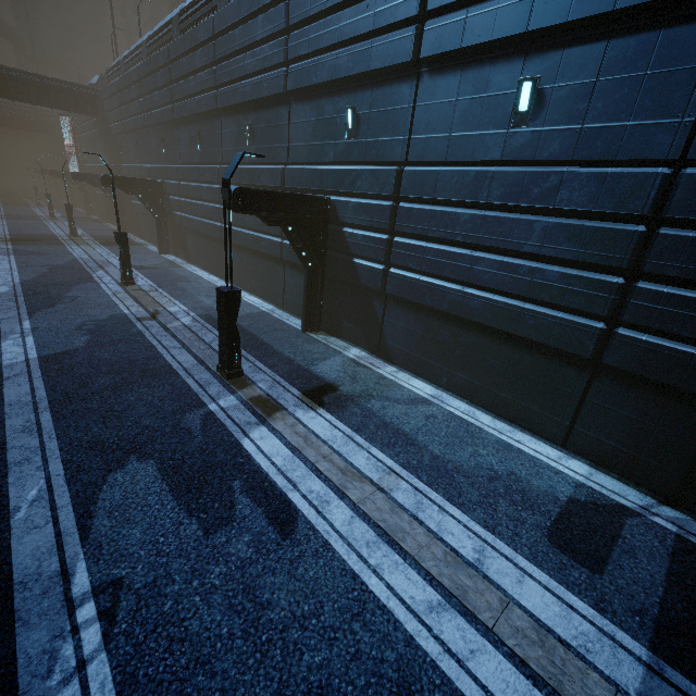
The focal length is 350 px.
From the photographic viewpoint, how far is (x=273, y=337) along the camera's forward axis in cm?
1280

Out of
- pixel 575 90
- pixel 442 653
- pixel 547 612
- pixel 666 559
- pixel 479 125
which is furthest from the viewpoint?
pixel 479 125

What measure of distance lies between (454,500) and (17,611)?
6277 mm

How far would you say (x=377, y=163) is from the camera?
10844mm

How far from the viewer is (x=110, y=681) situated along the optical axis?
3.62 m

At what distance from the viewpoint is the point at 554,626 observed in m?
4.58

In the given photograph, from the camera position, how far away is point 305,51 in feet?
38.2

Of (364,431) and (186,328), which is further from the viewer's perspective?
(186,328)

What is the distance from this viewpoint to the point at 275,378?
994 centimetres

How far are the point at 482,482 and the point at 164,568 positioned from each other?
561 cm

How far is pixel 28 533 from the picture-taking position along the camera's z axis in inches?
197

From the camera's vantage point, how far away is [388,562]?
5.14 m

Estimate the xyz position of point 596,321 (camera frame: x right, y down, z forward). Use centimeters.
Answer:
(509, -55, 712)

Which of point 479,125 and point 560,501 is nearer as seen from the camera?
point 560,501

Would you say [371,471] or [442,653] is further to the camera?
[371,471]

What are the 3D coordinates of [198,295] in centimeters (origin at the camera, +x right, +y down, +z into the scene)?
(-722, -255, 1681)

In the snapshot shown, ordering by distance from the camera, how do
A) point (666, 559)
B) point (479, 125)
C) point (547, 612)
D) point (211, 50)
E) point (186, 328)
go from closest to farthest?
point (547, 612) < point (666, 559) < point (479, 125) < point (186, 328) < point (211, 50)

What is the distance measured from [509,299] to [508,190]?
8.00ft

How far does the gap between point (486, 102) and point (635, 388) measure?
23.0ft

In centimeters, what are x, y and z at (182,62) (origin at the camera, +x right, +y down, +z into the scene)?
(-879, -1512, 1844)

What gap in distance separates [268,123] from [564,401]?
14.7 m

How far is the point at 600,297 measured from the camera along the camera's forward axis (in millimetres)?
6930

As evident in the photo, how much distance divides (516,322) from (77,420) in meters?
9.99
